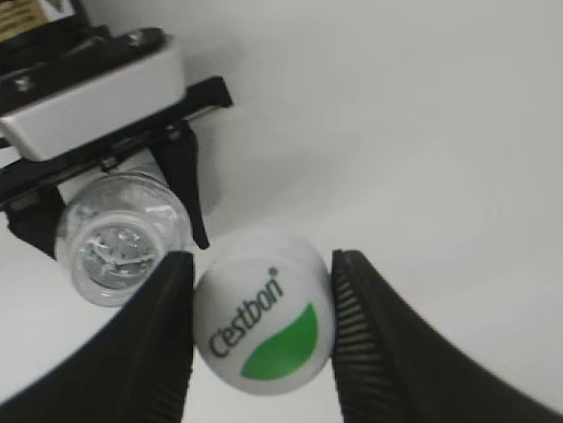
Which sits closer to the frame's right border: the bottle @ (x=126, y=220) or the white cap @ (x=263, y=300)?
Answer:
the white cap
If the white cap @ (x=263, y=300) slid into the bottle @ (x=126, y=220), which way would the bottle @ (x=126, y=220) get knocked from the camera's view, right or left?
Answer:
left
